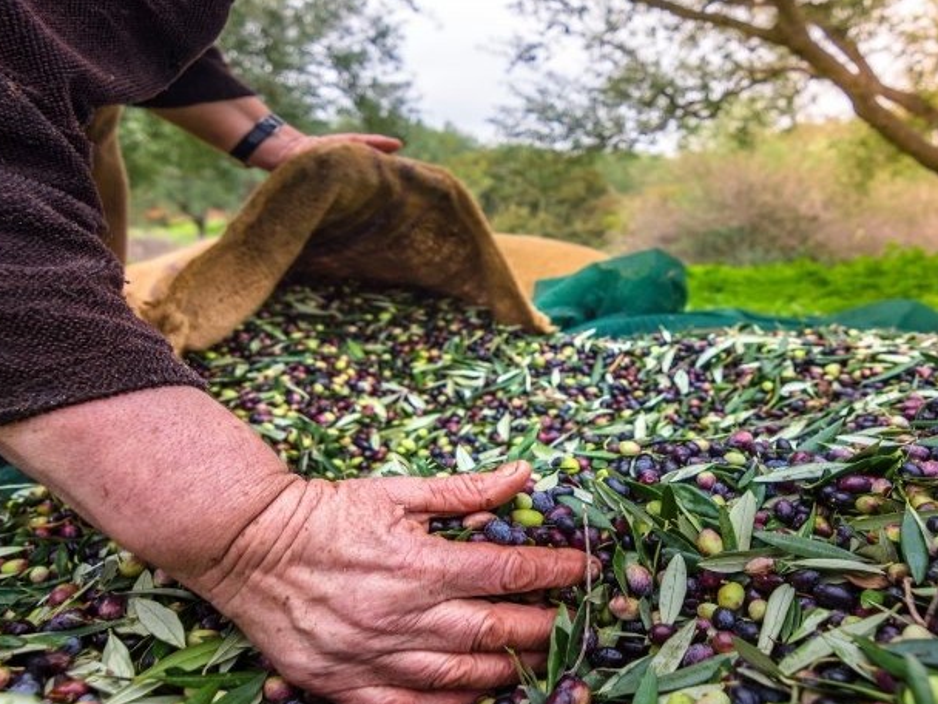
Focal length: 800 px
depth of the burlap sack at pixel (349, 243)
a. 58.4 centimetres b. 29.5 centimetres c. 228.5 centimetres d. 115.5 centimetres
d. 115.5 centimetres
